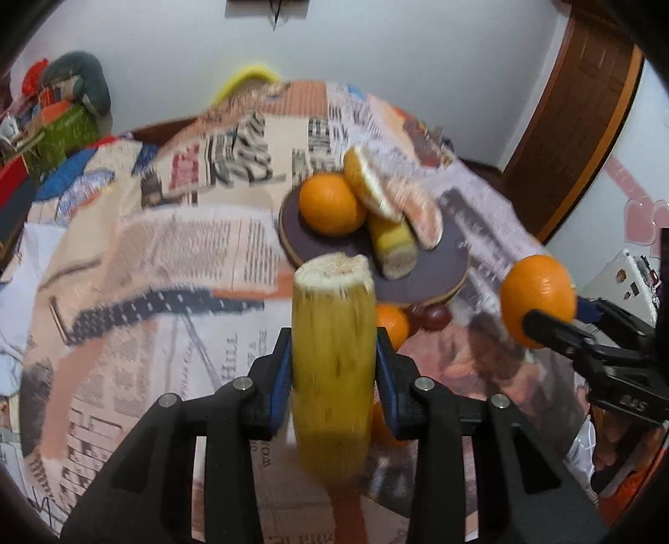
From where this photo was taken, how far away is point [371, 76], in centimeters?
117.4 cm

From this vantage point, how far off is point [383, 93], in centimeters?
127.9 cm

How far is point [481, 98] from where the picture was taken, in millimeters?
1354 mm

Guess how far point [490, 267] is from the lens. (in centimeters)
25.5 cm

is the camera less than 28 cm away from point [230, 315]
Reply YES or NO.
YES

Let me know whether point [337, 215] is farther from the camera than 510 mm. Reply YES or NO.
NO

